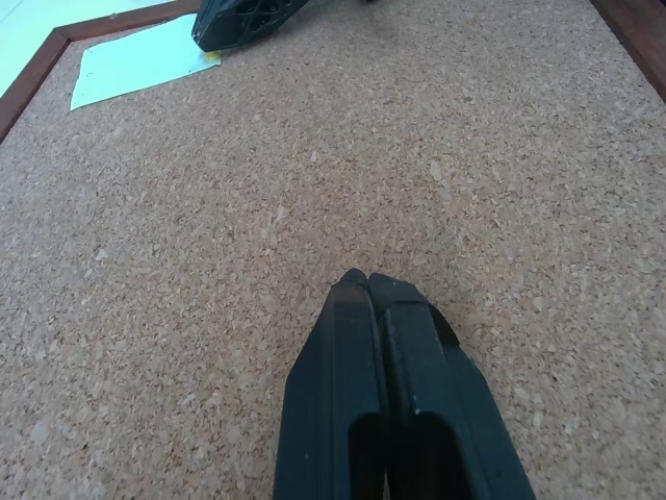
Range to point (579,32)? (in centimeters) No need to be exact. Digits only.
15

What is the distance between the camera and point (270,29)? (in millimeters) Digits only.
189

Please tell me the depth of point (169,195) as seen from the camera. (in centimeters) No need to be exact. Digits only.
14

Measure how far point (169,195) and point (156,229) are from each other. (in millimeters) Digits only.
15

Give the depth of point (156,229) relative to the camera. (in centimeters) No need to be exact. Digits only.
13

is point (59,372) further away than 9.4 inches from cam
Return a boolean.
False

